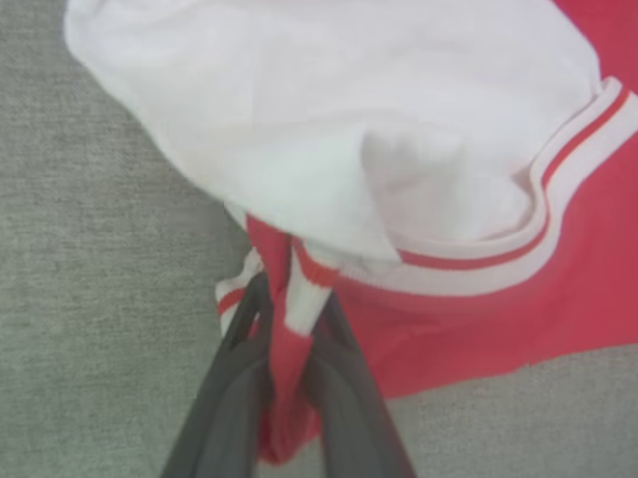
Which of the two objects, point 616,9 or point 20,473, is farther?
point 616,9

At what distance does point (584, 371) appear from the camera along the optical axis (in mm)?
160

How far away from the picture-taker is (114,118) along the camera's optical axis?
0.115 meters

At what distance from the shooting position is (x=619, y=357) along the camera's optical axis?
6.42 inches

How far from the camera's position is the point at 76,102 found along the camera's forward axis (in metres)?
0.113

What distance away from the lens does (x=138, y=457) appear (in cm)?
12.1

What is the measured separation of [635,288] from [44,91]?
0.677 ft

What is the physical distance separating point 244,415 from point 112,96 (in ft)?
0.311

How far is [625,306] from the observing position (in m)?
0.158

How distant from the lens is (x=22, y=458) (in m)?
0.112

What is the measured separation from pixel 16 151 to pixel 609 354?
0.210m

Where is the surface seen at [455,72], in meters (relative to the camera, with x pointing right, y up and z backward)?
(0.042, 0.052, -0.134)

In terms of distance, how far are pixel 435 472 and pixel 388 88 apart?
0.434 feet

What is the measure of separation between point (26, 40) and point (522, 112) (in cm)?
14.7

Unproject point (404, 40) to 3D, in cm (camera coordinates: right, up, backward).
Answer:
(2.5, 5.9, -12.8)

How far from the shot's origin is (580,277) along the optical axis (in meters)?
0.152

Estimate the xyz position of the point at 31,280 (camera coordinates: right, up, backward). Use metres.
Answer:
(-0.078, -0.011, -0.110)

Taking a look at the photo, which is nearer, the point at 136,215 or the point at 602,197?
the point at 136,215

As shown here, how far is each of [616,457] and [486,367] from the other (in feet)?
0.267

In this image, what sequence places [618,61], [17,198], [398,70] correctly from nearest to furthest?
[17,198]
[398,70]
[618,61]

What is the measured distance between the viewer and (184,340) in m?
0.121

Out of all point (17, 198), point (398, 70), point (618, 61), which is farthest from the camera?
point (618, 61)

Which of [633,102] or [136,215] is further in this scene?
[633,102]
